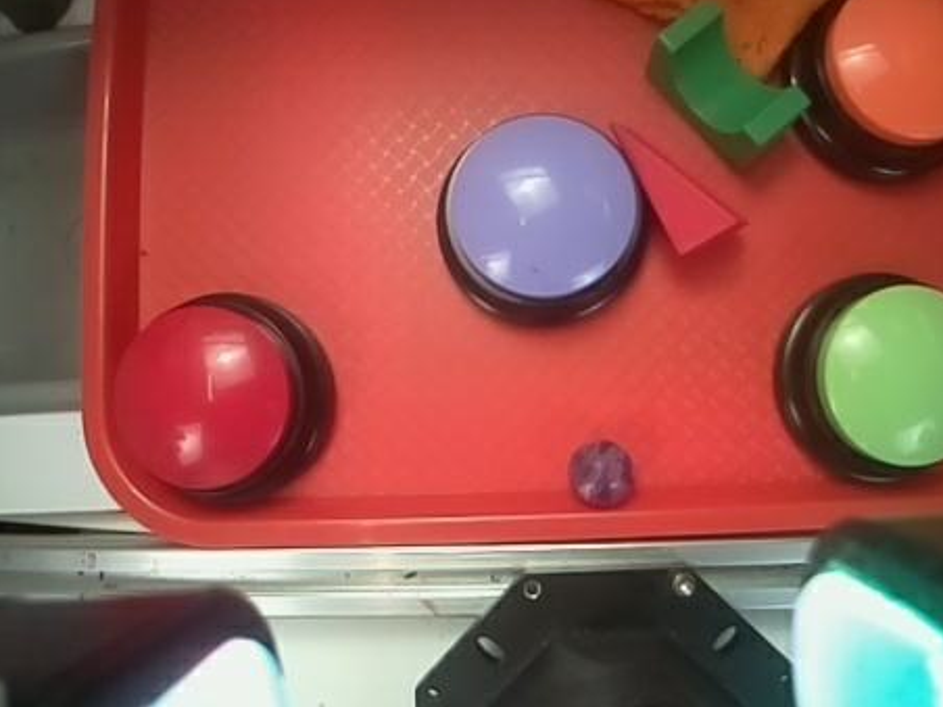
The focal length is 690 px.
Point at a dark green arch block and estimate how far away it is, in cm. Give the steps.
Pixel: (720, 84)
Endpoints: (667, 27), (779, 139)
Span in the image = √((779 − 667)² + (139 − 27)²) = 158 px
Actual span ≈ 6.3 cm
Depth = focal length × actual span / span in the image = 690 × 6.3 / 158 = 27.5 cm
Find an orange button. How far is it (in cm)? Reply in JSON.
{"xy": [908, 59], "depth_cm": 26.5}
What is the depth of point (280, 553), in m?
0.287
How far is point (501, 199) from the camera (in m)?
0.265
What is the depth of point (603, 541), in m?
0.285
